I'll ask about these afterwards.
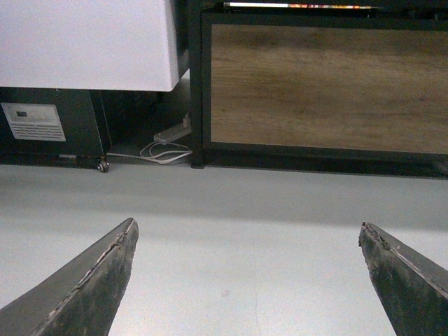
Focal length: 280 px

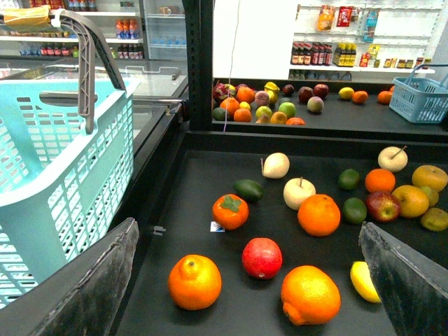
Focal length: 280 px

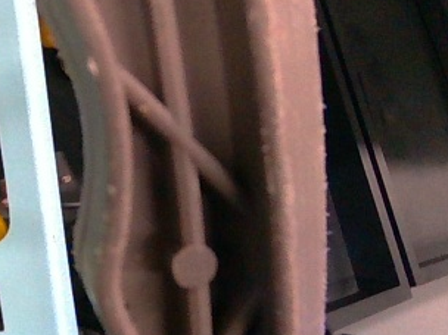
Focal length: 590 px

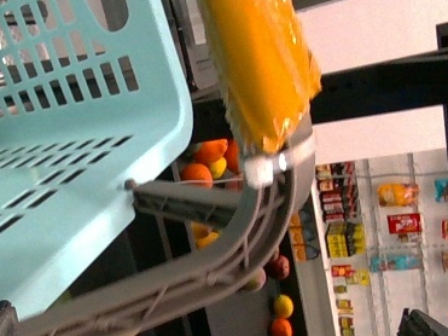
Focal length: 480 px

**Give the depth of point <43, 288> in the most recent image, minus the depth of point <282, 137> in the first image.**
-32.0 inches

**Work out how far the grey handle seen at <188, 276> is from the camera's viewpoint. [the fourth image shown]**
Approximately 5.6 inches

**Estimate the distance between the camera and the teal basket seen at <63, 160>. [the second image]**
Approximately 10.6 inches

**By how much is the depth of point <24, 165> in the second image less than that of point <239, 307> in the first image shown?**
4.0 inches

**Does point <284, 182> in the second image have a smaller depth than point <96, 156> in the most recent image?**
No

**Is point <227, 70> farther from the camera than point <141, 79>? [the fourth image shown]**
No

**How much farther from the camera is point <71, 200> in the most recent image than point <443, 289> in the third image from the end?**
6.6 inches

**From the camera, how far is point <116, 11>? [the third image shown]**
Approximately 2.6 inches

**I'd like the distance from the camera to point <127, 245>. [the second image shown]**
Approximately 3.6 inches

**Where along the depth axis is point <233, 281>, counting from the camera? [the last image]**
Approximately 5.8 inches

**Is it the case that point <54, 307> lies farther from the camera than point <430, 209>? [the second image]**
No

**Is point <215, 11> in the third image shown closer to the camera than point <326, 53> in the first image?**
Yes

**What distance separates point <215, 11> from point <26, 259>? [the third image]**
Approximately 7.4 inches

